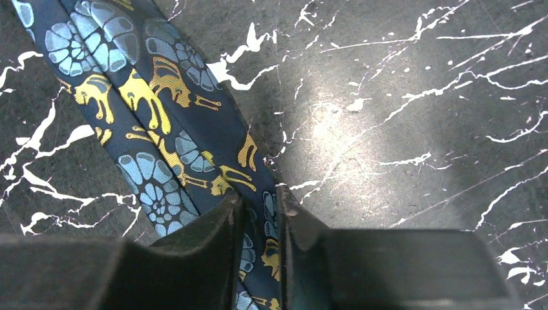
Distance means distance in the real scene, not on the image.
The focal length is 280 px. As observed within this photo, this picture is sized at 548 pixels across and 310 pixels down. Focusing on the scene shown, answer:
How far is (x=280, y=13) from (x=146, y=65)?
0.072 m

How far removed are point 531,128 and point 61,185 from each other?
0.846 feet

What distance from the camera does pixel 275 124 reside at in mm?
149

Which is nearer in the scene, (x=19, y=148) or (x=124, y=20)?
(x=124, y=20)

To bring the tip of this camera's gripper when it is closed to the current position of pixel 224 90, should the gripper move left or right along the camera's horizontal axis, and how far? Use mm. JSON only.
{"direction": "left", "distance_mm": 18}

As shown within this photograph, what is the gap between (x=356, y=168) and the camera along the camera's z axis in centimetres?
15.1

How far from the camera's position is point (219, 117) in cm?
14.5

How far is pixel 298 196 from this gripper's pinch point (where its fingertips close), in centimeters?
2.2

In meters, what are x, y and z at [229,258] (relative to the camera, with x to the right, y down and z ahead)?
(-0.015, 0.033, 0.091)

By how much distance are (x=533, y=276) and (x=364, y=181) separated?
114 millimetres

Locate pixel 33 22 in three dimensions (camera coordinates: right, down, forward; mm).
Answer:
(-119, -66, 136)

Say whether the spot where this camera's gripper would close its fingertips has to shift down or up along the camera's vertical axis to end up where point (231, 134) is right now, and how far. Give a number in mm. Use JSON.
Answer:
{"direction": "up", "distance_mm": 30}

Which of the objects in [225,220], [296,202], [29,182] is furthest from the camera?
[29,182]

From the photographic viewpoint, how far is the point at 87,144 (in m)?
0.154

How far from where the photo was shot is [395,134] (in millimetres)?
147

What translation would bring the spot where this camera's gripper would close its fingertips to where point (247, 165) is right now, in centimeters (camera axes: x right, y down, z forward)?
(-0.6, -1.3, -0.1)

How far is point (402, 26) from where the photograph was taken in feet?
0.453

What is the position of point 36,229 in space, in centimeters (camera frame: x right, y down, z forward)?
(-14.1, 4.2, 16.4)

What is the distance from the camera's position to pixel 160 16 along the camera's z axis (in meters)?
0.140

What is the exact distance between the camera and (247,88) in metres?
0.146

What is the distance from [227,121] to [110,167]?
72 mm

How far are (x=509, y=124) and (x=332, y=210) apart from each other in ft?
0.336

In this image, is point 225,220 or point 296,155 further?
point 296,155

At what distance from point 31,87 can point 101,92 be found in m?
0.043

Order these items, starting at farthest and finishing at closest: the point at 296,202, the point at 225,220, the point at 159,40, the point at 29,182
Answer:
the point at 29,182, the point at 159,40, the point at 296,202, the point at 225,220

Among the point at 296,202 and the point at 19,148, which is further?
the point at 19,148

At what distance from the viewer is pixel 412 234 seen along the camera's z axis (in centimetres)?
3.4
